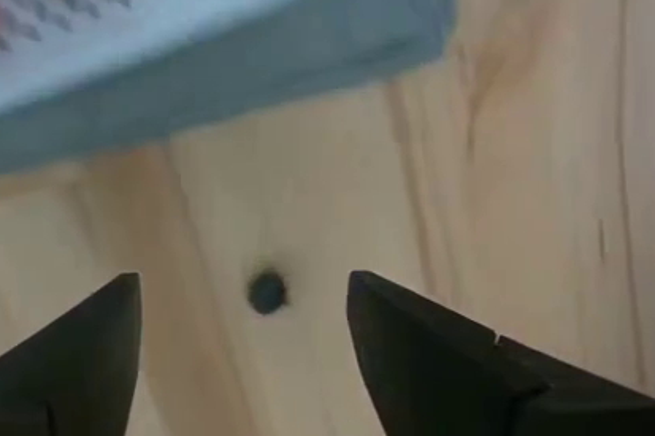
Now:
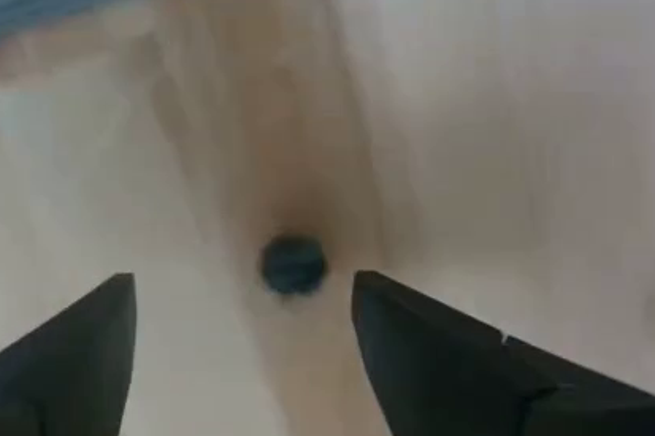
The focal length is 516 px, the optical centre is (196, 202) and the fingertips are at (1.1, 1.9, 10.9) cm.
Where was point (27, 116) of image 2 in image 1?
[2, 222]
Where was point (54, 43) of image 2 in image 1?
[21, 181]
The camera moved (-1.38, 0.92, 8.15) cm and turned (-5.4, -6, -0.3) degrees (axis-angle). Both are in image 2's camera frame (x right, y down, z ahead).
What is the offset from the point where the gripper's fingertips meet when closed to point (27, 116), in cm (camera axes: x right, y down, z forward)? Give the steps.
In image 1: (2, 222)
Lens distortion: small
With the camera's turn undone = (2, 222) rotated by (5.4, 6, 0.3) degrees = (61, 173)
Disparity in y = 173 - 116 = 57 px
Pixels from centre = 173 - 202 = -29 px
Depth = (focal length × move down - pixels from centre × move ahead) / disparity = (516 × 0.92 - (-29) × 8.15) / 57 = (474.72 - (-236.35)) / 57 = 711.07 / 57 = 12.5 cm
Right of the camera = (x - centre x) × depth / focal length = (27 - 196) × 12.5 / 516 = -4.1 cm
Down from the camera = (y - centre y) × depth / focal length = (116 - 202) × 12.5 / 516 = -2.1 cm
Offset = (right, down, depth) - fingertips = (-4.1, -2.1, 12.5) - (1.1, 1.9, 10.9) = (-5.2, -4.0, 1.6) cm
Is that point where the fingertips would close? no
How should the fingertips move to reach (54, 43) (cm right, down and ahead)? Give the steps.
In image 1: (21, 181)
Lens distortion: small
With the camera's turn undone = (21, 181) rotated by (5.4, 6, 0.3) degrees = (78, 132)
Disparity in y = 132 - 43 = 89 px
Pixels from centre = 132 - 202 = -70 px
Depth = (focal length × move down - pixels from centre × move ahead) / disparity = (516 × 0.92 - (-70) × 8.15) / 89 = (474.72 - (-570.5)) / 89 = 1045.22 / 89 = 11.7 cm
Right of the camera = (x - centre x) × depth / focal length = (54 - 196) × 11.7 / 516 = -3.2 cm
Down from the camera = (y - centre y) × depth / focal length = (43 - 202) × 11.7 / 516 = -3.6 cm
Offset = (right, down, depth) - fingertips = (-3.2, -3.6, 11.7) - (1.1, 1.9, 10.9) = (-4.3, -5.5, 0.8) cm
Is that point where the fingertips would close? no
